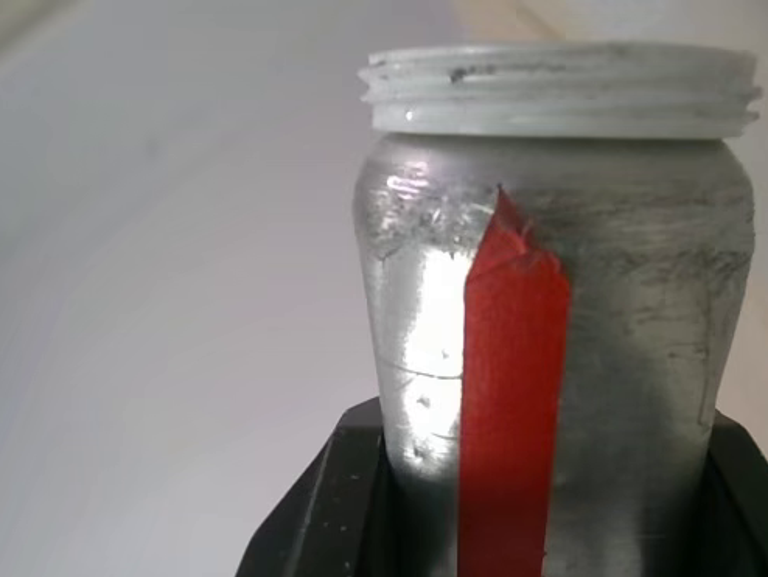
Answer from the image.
Operator: The lid — how long is it?
A: 3.9 cm
B: 13.2 cm
C: 2.1 cm
D: 7.2 cm
Robot: A: 3.9 cm
Operator: Roughly how far is the jar seen at (599, 136) from the lid seen at (613, 89) in the actual scene?
Robot: 0.4 cm
Operator: How far from the camera would you say the jar is?
A: 3.1 cm
B: 1.8 cm
C: 10.1 cm
D: 5.6 cm
Robot: D: 5.6 cm
